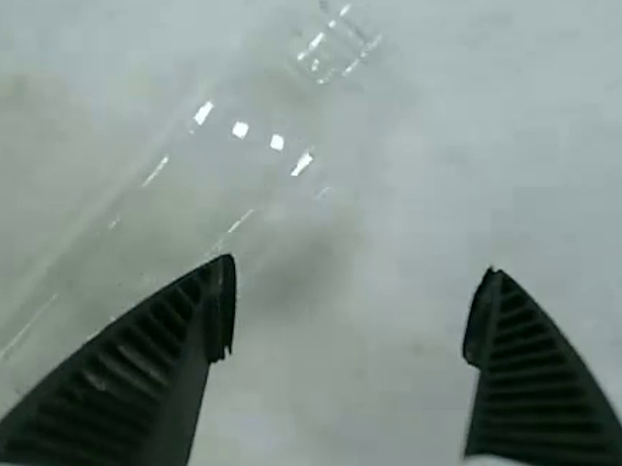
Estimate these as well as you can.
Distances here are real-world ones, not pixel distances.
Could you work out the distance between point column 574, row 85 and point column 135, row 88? About 10.1 cm.
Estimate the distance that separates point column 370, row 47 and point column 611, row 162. About 6.7 cm.
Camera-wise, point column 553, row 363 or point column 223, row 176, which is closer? Point column 553, row 363.
